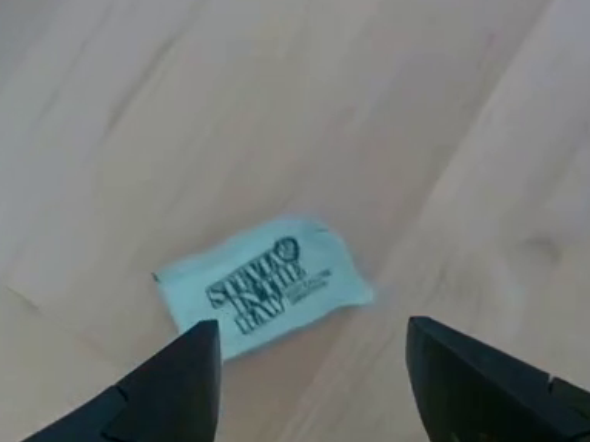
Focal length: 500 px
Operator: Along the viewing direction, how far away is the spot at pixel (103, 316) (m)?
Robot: 0.138 m
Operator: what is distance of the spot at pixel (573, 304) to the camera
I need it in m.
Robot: 0.154 m
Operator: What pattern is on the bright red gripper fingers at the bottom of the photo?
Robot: The fingers are black, not red, and look plain.
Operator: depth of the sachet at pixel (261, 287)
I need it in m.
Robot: 0.143 m
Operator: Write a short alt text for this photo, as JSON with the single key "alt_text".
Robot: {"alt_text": "A pale blue-green sachet with dark printing lies on a light wooden surface, with two black gripper fingers in front."}
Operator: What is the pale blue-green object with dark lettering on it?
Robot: It is a paper sachet, apparently of stevia sweetener.
